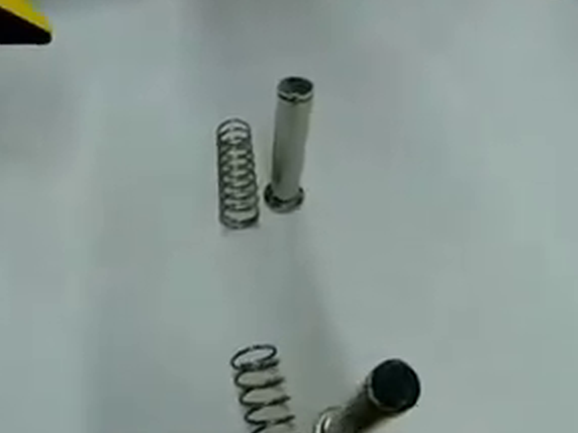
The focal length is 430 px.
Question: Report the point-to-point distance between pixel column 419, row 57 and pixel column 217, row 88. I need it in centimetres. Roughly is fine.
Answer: 14cm

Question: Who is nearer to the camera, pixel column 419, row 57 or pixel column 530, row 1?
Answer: Pixel column 419, row 57

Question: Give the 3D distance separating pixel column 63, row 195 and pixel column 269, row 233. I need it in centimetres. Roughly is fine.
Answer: 10cm

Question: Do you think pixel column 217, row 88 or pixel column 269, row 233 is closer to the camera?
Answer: Pixel column 269, row 233

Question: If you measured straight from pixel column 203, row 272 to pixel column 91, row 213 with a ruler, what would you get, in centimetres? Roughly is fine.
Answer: 6cm

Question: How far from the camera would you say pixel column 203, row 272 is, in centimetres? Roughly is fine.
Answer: 16cm

